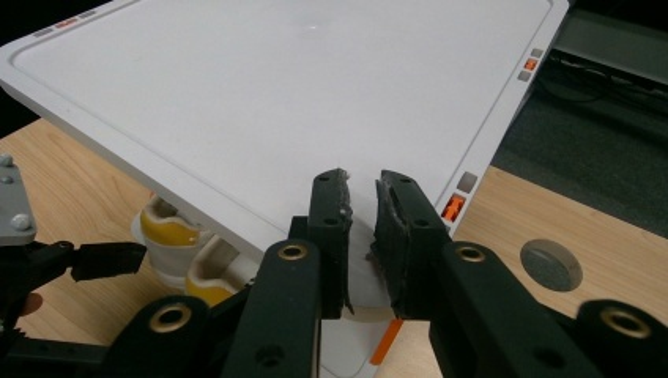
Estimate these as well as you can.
- true distance the round grey cap @ <550, 263> to the shoes @ <177, 237> (cm): 29.7
- distance point <574, 311> to point <24, 289> (cm): 35.8
- deeper object, point <24, 289> vs the shoes @ <177, 237>: shoes @ <177, 237>
